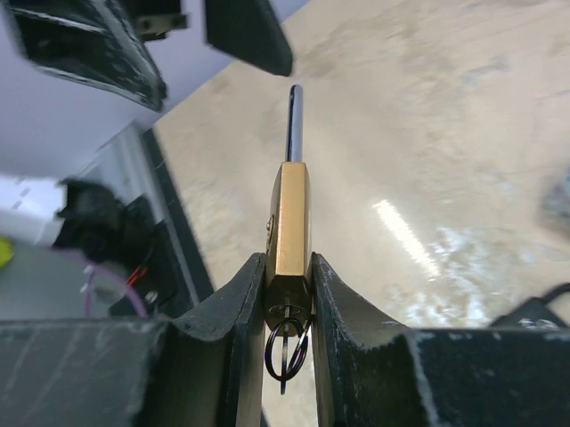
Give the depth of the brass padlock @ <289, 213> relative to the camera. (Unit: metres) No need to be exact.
Depth: 0.11 metres.
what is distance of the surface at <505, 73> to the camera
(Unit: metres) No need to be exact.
0.42 metres from the camera.
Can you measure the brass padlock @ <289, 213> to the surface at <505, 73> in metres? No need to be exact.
Approximately 0.43 metres.
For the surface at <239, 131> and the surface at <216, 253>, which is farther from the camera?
The surface at <239, 131>, it's more distant.
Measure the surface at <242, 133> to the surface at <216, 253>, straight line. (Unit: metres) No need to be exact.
approx 0.20 metres
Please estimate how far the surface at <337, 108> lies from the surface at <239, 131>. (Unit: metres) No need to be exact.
Around 0.16 metres.
